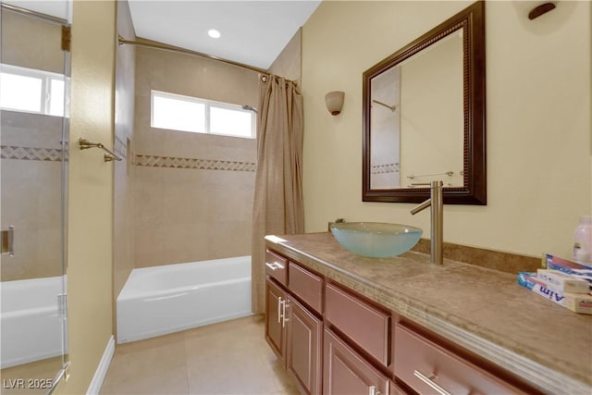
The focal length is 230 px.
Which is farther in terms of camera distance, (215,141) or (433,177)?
(215,141)

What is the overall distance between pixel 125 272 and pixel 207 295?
2.57 feet

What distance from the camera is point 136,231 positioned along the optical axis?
247cm

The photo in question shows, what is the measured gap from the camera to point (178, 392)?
1.32 m

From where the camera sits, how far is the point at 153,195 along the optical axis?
254 cm

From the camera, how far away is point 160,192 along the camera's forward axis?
257cm

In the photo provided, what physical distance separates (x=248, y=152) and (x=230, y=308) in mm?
1839

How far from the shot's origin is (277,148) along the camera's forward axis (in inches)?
81.7

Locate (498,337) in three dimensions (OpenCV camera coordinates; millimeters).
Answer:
(374, 259, 432)

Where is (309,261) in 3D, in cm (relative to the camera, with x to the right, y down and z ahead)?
(6, 28, 101)

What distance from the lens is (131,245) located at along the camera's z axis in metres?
2.37

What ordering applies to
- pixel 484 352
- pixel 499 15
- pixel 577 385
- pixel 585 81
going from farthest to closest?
pixel 499 15, pixel 585 81, pixel 484 352, pixel 577 385

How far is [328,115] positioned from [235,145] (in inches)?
59.0

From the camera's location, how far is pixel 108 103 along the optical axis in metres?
1.54

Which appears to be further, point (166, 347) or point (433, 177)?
point (166, 347)

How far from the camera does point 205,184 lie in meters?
2.79

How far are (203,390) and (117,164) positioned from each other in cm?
167

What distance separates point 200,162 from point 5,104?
6.64 feet

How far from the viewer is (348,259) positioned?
0.95 m

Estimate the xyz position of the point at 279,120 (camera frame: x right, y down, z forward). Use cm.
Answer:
(-14, -69, 208)

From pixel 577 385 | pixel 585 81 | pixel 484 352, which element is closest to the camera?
pixel 577 385

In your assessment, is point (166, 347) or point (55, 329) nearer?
point (55, 329)

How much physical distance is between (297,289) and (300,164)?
129cm
